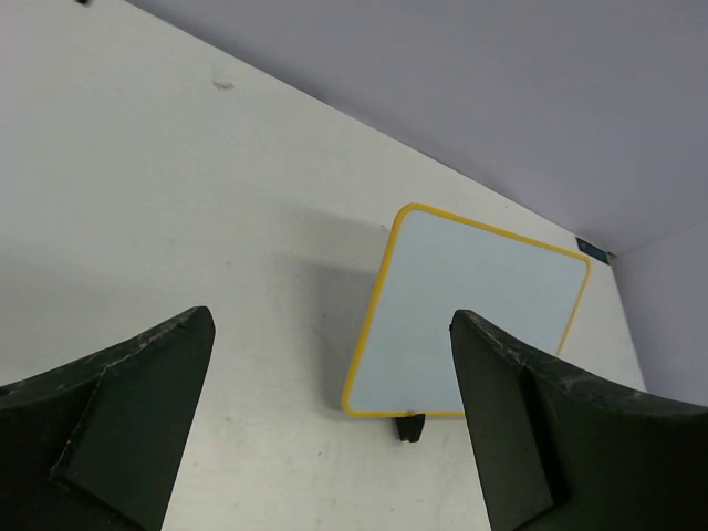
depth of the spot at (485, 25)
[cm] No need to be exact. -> approximately 51 centimetres
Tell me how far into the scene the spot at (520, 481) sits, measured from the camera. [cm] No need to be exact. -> approximately 9 centimetres
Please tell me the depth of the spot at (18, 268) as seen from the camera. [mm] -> approximately 334 millimetres
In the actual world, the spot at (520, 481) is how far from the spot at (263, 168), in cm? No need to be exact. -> approximately 46 centimetres
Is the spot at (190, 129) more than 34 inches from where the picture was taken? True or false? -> false
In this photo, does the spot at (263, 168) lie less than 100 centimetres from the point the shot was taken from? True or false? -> true
